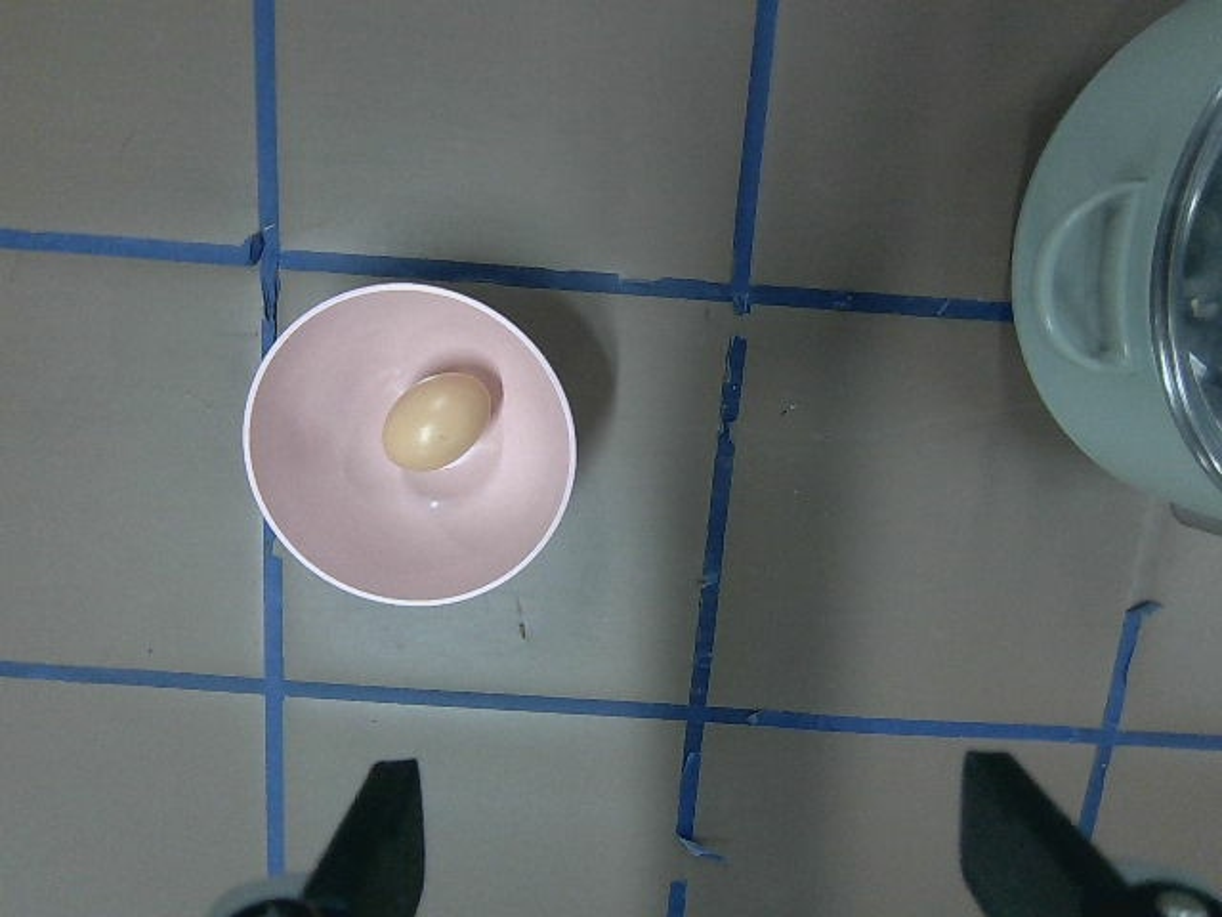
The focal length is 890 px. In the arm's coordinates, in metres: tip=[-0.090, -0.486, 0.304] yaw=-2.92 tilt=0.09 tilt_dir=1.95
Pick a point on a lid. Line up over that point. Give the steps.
Lid: pixel (1186, 297)
Where the gripper would land: (635, 452)
Offset right in the image ≈ 0.201 m
Offset up in the image ≈ 0.080 m
Image right, in the arm's axes = (cos(yaw), sin(yaw)) = (cos(-2.92), sin(-2.92)) = (-0.976, -0.220)
Image up, in the arm's axes = (-sin(yaw), cos(yaw)) = (0.220, -0.976)
Move = offset right * image right + offset up * image up = 0.201 * (-0.976, -0.220) + 0.080 * (0.220, -0.976) = (-0.179, -0.122) m
New position = tip + move = (-0.090, -0.486) + (-0.179, -0.122) = (-0.269, -0.608) m
Distance to move = sqrt((-0.179)^2 + (-0.122)^2) = 0.217 m
Lined up already (within 0.02 m)? 0.217 >= 0.02, so no
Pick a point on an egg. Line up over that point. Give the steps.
Egg: pixel (440, 419)
Where the gripper would land: (635, 452)
Offset right in the image ≈ -0.094 m
Offset up in the image ≈ 0.027 m
Image right, in the arm's axes = (cos(yaw), sin(yaw)) = (cos(-2.92), sin(-2.92)) = (-0.976, -0.220)
Image up, in the arm's axes = (-sin(yaw), cos(yaw)) = (0.220, -0.976)
Move = offset right * image right + offset up * image up = -0.094 * (-0.976, -0.220) + 0.027 * (0.220, -0.976) = (0.098, -0.006) m
New position = tip + move = (-0.090, -0.486) + (0.098, -0.006) = (0.008, -0.492) m
Distance to move = sqrt(0.098^2 + (-0.006)^2) = 0.098 m
Lined up already (within 0.02 m)? 0.098 >= 0.02, so no
